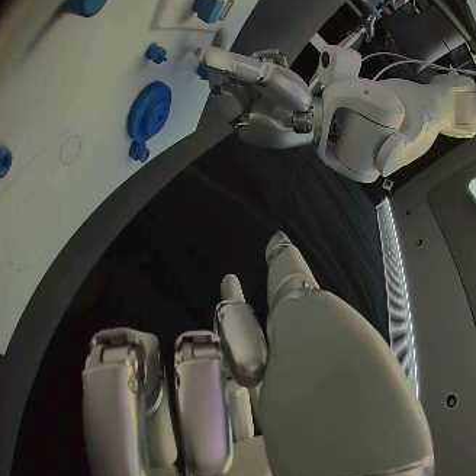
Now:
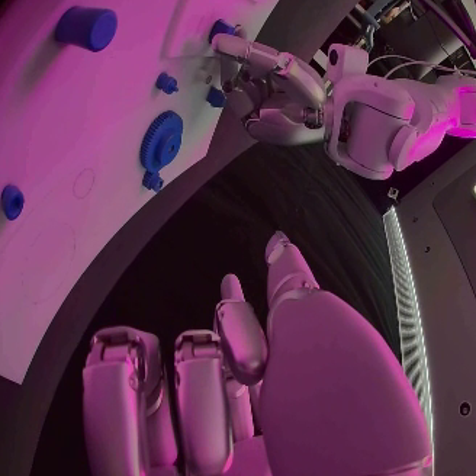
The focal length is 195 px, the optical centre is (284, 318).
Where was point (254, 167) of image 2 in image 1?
[247, 150]
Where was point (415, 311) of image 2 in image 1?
[405, 302]
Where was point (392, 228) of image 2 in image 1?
[385, 219]
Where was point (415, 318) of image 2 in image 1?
[405, 311]
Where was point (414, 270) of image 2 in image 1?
[405, 263]
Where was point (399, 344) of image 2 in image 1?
[388, 334]
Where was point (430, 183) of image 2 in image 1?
[425, 178]
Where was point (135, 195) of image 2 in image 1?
[121, 165]
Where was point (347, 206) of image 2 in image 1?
[340, 195]
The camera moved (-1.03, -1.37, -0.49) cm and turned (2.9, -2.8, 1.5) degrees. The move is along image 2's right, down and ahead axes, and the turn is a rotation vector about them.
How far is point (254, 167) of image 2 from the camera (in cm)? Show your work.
In image 1: (247, 150)
Lens distortion: too large to triangulate
Depth ≈ 98.6 cm
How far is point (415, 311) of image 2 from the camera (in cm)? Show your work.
In image 1: (405, 302)
Lens distortion: too large to triangulate
Depth ≈ 158.6 cm
